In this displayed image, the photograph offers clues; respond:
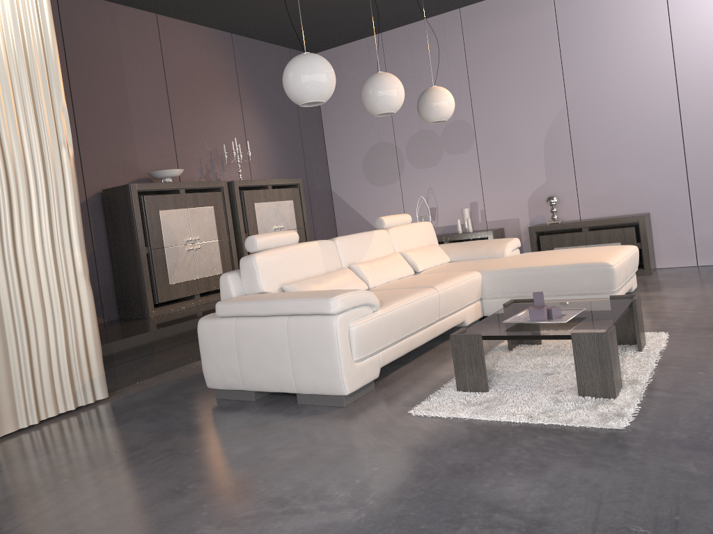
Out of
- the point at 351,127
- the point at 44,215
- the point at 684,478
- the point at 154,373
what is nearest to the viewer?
the point at 684,478

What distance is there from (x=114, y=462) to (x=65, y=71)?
11.5 feet

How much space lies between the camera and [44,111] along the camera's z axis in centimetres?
348

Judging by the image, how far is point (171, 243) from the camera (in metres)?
5.11

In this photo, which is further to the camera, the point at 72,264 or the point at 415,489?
the point at 72,264

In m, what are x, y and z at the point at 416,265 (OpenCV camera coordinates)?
(0.46, 0.22, 4.67)

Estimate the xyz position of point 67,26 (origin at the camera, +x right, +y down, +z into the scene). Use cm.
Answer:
(-232, -169, 495)

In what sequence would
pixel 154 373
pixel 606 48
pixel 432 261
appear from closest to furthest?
pixel 154 373 → pixel 432 261 → pixel 606 48

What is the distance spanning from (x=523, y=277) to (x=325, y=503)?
263 centimetres

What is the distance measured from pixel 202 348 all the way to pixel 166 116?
3095 mm

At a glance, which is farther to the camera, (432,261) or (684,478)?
(432,261)

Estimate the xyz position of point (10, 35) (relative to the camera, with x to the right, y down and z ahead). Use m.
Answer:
(-1.89, -1.10, 3.37)

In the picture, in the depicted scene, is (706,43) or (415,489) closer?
(415,489)

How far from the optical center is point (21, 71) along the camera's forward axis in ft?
11.1

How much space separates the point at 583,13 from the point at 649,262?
2.53 metres

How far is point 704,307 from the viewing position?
158 inches

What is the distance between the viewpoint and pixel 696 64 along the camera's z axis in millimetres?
5628

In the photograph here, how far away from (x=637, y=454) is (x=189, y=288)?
3.99 metres

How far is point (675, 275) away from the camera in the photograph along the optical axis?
5.43 m

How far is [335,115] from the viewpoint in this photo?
7.74 m

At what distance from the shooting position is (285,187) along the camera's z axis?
6782 mm

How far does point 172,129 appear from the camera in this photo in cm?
577

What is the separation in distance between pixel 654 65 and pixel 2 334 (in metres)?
5.73
